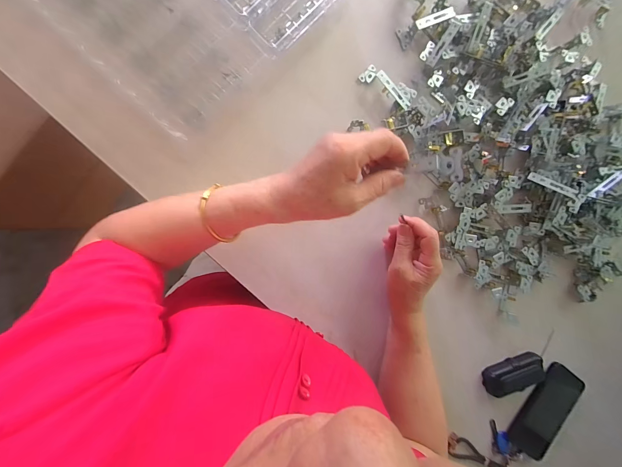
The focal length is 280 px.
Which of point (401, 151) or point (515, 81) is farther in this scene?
point (515, 81)

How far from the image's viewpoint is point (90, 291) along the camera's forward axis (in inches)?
8.78

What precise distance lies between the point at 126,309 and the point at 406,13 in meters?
0.551

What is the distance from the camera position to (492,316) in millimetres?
479

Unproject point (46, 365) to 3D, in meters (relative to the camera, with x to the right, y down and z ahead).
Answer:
(-0.164, 0.081, 0.171)

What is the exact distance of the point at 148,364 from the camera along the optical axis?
0.683 feet

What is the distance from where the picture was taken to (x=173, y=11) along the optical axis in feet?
1.203

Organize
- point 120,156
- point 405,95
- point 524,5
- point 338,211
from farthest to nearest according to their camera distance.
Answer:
point 524,5 > point 405,95 > point 120,156 > point 338,211

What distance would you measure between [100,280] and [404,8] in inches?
21.71

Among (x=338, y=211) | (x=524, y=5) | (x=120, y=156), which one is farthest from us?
(x=524, y=5)

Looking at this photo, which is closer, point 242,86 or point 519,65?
point 242,86

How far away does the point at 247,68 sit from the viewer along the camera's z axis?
0.391 m

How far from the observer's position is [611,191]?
1.575 ft

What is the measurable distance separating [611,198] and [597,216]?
36mm

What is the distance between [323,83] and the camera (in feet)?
1.411

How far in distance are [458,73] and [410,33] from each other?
99mm

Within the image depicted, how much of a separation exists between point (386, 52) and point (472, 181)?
0.800 feet

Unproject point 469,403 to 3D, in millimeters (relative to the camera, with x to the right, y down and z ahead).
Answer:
(284, 305, 495)

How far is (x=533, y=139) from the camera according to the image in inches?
18.05

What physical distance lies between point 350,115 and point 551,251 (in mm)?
429

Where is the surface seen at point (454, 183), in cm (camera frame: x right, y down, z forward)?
(22.8, -7.9, 44.0)

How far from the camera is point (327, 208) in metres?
0.258

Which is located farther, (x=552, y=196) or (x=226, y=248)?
(x=552, y=196)
